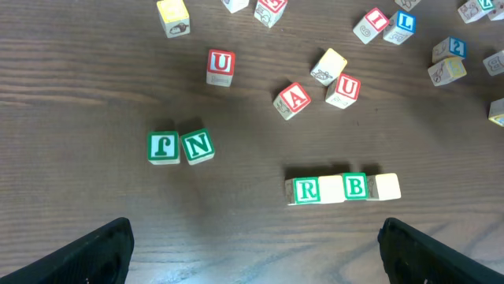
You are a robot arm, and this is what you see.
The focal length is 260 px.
**Question:** When the paler cube at (402, 28) and the green cube at (163, 146) are slid together sideways, which edge of the paler cube at (402, 28) makes contact, left or right?
**Answer:** left

**Question:** Which has fewer pixel columns between it and the image's left edge: the green cube at (163, 146) or the paler cube at (402, 28)?
**Answer:** the green cube

